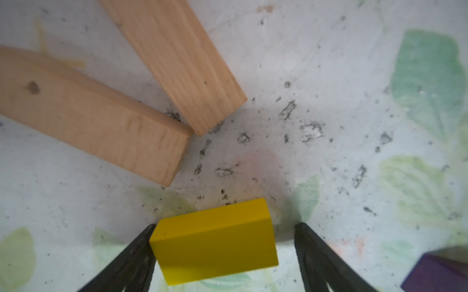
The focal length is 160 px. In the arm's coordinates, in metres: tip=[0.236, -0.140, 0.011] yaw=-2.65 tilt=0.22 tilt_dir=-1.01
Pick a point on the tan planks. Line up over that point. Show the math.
Tan planks: pixel (88, 114)
Going straight down, the gripper lands at: (226, 235)
Gap right in the picture ≈ -0.055 m
Gap up in the picture ≈ 0.066 m
Picture right, in the arm's axes = (cos(yaw), sin(yaw)) = (cos(-2.65), sin(-2.65)) = (-0.882, -0.472)
Picture up, in the arm's axes = (-sin(yaw), cos(yaw)) = (0.472, -0.882)
Move = gap right * picture right + gap up * picture up = -0.055 * (-0.882, -0.472) + 0.066 * (0.472, -0.882) = (0.080, -0.032) m
New position = tip + move = (0.236, -0.140) + (0.080, -0.032) = (0.316, -0.172) m
Distance to move = sqrt(0.080^2 + (-0.032)^2) = 0.086 m
Already lined up (within 0.02 m)? 0.086 >= 0.02, so no
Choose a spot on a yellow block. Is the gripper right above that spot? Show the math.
Yellow block: pixel (214, 242)
Going straight down, the gripper lands at: (226, 235)
Gap right in the picture ≈ -0.006 m
Gap up in the picture ≈ 0.008 m (measured in the arm's xy plane; from this camera angle, the point appears below the landing spot)
Picture right, in the arm's axes = (cos(yaw), sin(yaw)) = (cos(-2.65), sin(-2.65)) = (-0.882, -0.472)
Picture up, in the arm's axes = (-sin(yaw), cos(yaw)) = (0.472, -0.882)
Move = gap right * picture right + gap up * picture up = -0.006 * (-0.882, -0.472) + 0.008 * (0.472, -0.882) = (0.009, -0.004) m
New position = tip + move = (0.236, -0.140) + (0.009, -0.004) = (0.245, -0.144) m
Distance to move = sqrt(0.009^2 + (-0.004)^2) = 0.010 m
Lined up (within 0.02 m)? 0.010 < 0.02, so yes
